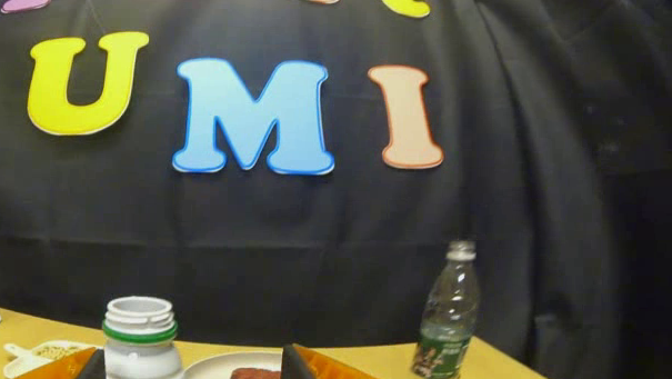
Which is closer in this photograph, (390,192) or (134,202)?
(134,202)

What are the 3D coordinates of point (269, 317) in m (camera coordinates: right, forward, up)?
(-0.119, 0.676, -0.290)

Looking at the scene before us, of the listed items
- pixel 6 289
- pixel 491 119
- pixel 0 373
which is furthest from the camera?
pixel 491 119

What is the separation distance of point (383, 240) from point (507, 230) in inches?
14.22

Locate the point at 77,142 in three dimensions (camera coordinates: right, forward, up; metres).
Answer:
(-0.511, 0.596, 0.120)

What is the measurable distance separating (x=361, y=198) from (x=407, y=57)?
42.3 centimetres

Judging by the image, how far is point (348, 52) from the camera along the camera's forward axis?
2.622ft

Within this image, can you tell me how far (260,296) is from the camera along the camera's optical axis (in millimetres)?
675

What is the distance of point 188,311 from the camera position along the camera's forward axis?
0.63m

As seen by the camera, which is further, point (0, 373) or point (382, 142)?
point (382, 142)

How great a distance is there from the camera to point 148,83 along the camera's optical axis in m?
0.66

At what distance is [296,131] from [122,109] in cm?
36.1

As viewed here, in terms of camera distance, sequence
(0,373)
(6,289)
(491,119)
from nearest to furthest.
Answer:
1. (0,373)
2. (6,289)
3. (491,119)

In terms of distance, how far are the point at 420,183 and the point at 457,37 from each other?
20.10 inches

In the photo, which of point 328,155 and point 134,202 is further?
point 328,155

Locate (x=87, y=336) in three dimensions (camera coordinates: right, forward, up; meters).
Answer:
(-0.361, 0.417, -0.264)

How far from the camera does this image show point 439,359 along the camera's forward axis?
0.35 m

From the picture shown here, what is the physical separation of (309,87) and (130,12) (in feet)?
1.53

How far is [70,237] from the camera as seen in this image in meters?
0.57

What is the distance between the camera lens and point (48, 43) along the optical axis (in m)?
0.59

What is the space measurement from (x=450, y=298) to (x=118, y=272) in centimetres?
59.3

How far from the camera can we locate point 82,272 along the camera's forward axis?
1.873 ft

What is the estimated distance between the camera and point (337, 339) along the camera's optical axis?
714mm
